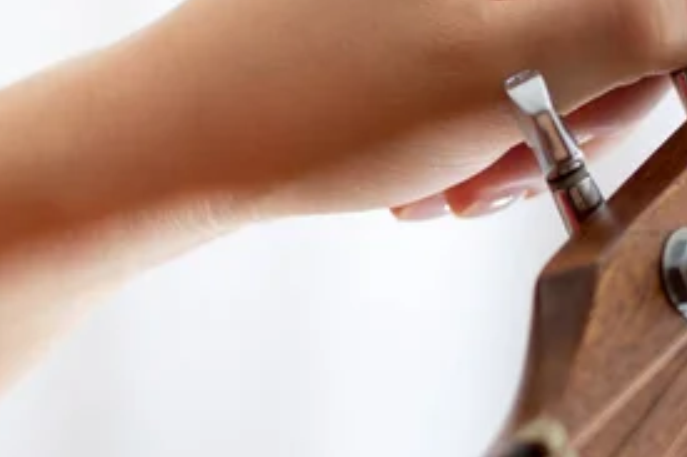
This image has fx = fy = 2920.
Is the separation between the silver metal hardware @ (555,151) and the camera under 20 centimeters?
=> no
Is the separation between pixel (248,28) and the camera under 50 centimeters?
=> no
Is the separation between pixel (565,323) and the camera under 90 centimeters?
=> yes
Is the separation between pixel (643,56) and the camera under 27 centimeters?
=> no
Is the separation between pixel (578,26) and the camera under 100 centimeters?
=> yes
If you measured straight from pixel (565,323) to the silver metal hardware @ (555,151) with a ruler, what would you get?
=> ~3.2 centimeters
